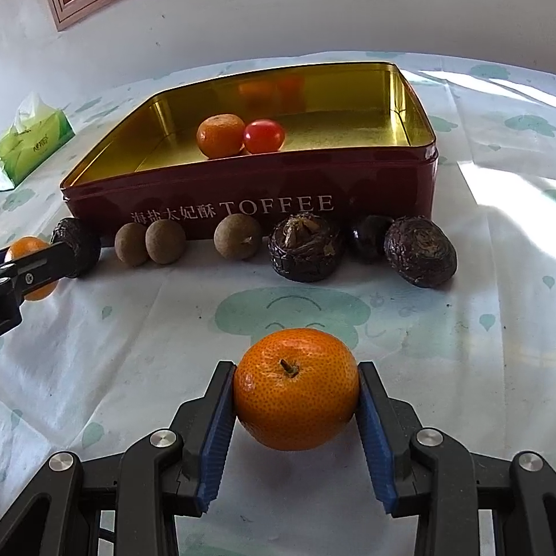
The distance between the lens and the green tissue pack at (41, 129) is 14.7 inches.
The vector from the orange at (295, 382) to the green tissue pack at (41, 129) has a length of 20.5 inches.
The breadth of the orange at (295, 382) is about 1.5 inches.
